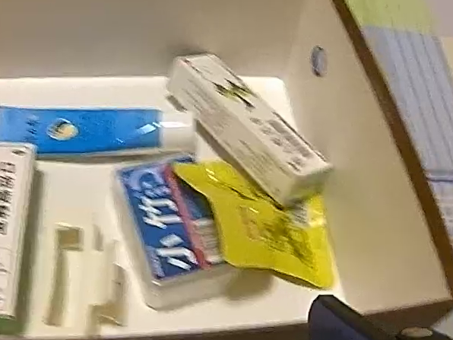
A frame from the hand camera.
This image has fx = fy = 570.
Query: A guess about which side of the yellow sachet at <265, 226> the blue tube is on turned out incorrect. Which side was guessed, right or left?
Result: right
Query: If the image is read out row by row starting from the top, is the blue tube reached after the blue pack?
Result: no
Query: If the yellow sachet at <265, 226> is to end up where the blue pack is now, must it go right or left in the camera view?
Result: left
Query: If the picture were mirrored horizontally, on which side of the blue tube would the blue pack show up, right or left?
Result: left
